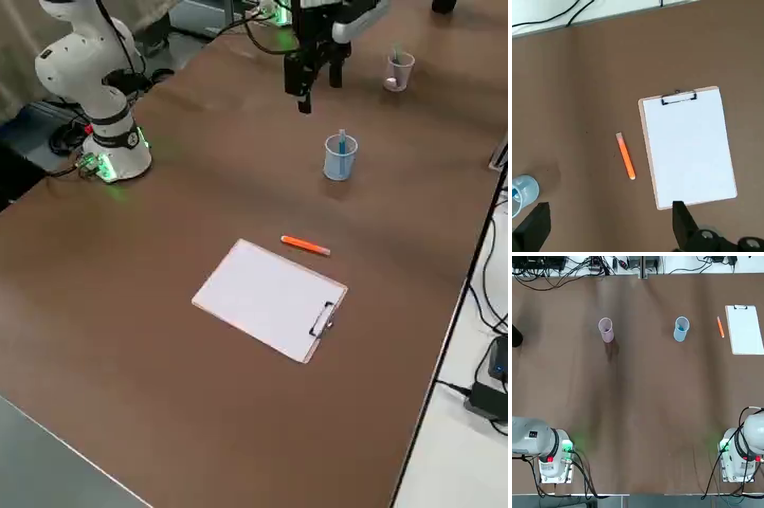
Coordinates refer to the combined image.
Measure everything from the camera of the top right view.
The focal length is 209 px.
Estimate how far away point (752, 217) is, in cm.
56.2
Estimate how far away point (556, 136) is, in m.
0.58
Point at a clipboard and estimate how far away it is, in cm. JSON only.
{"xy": [688, 148], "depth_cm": 57.1}
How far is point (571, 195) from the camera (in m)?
0.58
